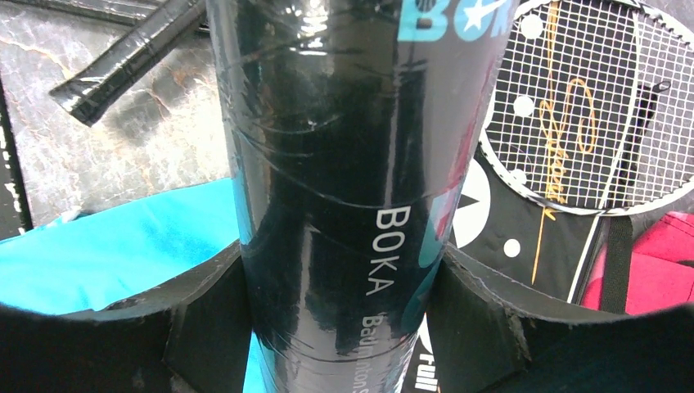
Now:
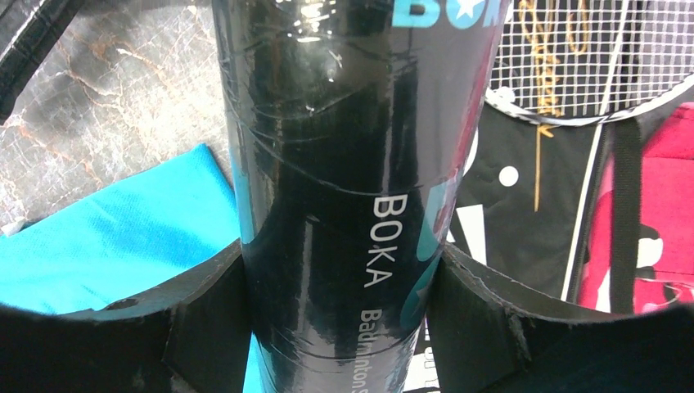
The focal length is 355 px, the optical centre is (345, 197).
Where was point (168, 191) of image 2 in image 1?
[211, 208]
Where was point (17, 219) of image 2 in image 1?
[74, 208]
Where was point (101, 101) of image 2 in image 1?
[171, 119]
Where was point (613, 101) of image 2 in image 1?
[611, 198]
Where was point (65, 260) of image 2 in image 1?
[109, 252]
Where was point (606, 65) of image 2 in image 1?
[608, 167]
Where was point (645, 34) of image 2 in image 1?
[643, 147]
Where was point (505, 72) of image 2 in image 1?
[521, 157]
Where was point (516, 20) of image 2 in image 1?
[536, 116]
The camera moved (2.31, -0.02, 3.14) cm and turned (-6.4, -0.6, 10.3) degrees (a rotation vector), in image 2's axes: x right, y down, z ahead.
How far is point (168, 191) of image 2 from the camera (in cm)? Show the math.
Match in image 1: (211, 208)
Lens distortion: small
Without the rotation = (211, 208) rotated by (6.4, 0.6, -10.3) degrees = (216, 192)
Shift in x = 216 - 168 = 48 px
Pixels from centre = 216 - 345 = -129 px
Depth = (focal length * move right - pixels from centre * move ahead) / shift = (355 * 2.31 - (-129) * 3.14) / 48 = (820.05 - (-405.06)) / 48 = 1225.11 / 48 = 25.5 cm
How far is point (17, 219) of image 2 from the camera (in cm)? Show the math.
Match in image 1: (74, 208)
Lens distortion: small
Without the rotation = (74, 208) rotated by (6.4, 0.6, -10.3) degrees = (84, 216)
Shift in x = 84 - 17 = 67 px
Pixels from centre = 84 - 345 = -261 px
Depth = (focal length * move right - pixels from centre * move ahead) / shift = (355 * 2.31 - (-261) * 3.14) / 67 = (820.05 - (-819.54)) / 67 = 1639.59 / 67 = 24.5 cm
